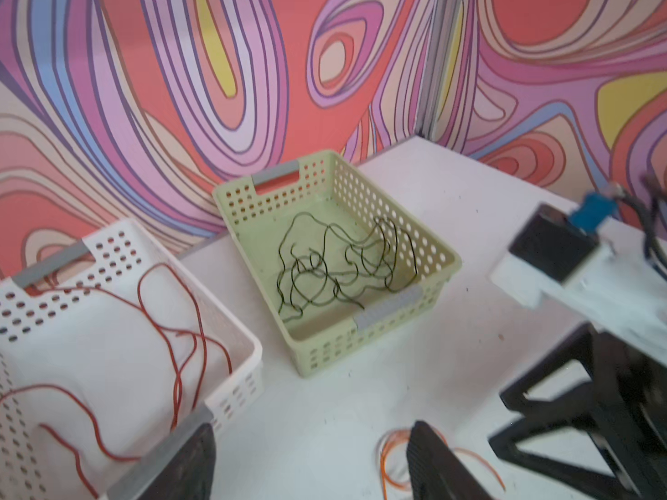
Sideways direction for the wall-side handle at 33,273 to reach alignment with the gripper, in image terms: right.
In the image, the sideways direction away from the white basket at 76,341 for the gripper is right.
